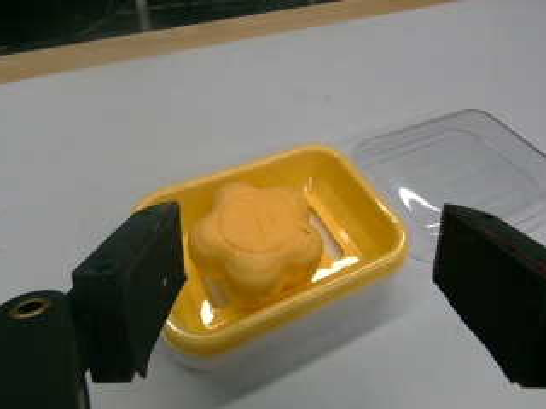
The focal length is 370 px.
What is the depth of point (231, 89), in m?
0.323
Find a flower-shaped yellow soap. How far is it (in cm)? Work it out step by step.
Pixel: (253, 242)
Opposite edges: (198, 271), (308, 210)
Apparent size = √((308 - 198)² + (271 - 210)²) = 126 px
True size ≈ 6.1 cm
Distance from the camera = focal length · true size / apparent size = 370 · 6.1 / 126 = 17.9 cm
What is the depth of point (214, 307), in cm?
18.8
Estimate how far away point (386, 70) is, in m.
0.357
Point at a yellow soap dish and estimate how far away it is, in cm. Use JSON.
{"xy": [197, 338], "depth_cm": 15.0}
